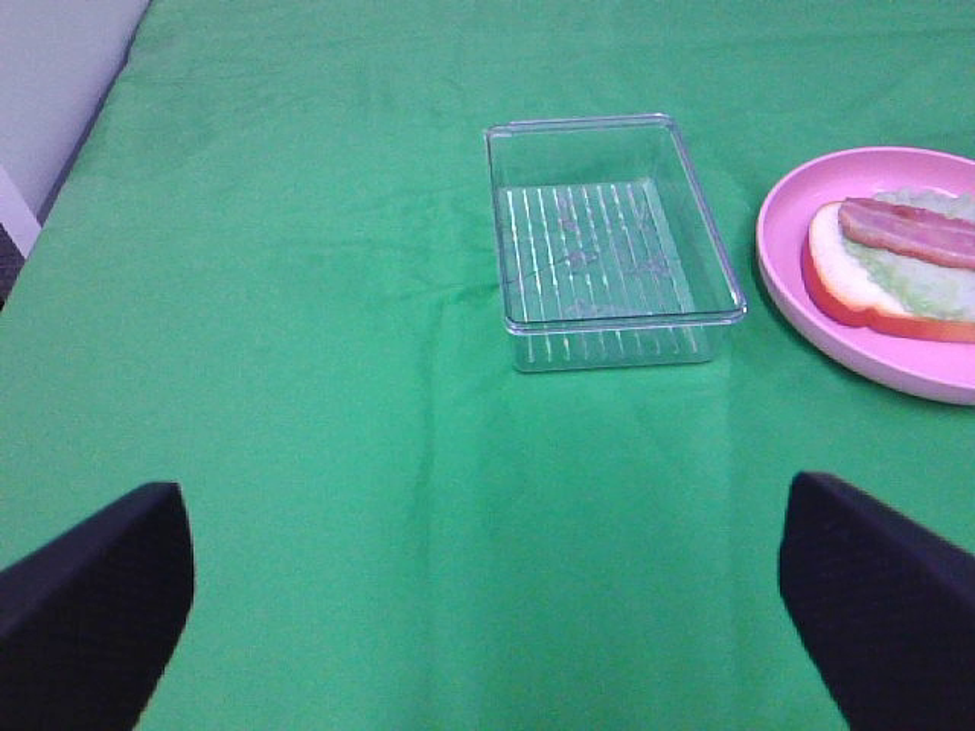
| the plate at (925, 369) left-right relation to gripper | right |
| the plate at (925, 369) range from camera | 17.2 in |
